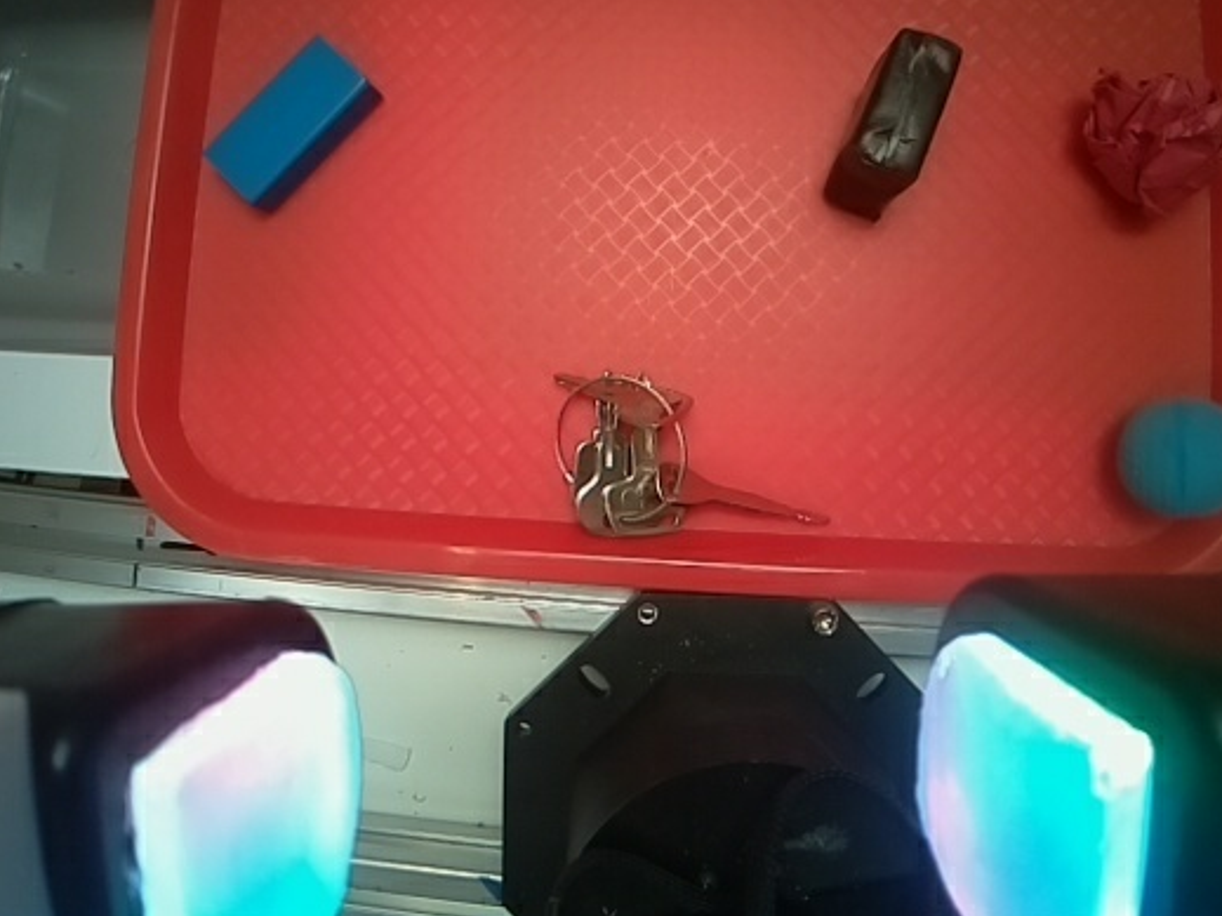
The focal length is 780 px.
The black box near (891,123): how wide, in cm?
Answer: 2.3
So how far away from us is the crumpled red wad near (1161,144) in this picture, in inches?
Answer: 9.6
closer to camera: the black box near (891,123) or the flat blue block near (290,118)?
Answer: black box
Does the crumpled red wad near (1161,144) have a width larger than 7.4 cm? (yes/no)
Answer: No.
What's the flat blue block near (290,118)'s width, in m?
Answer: 0.034
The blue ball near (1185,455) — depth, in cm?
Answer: 25.1
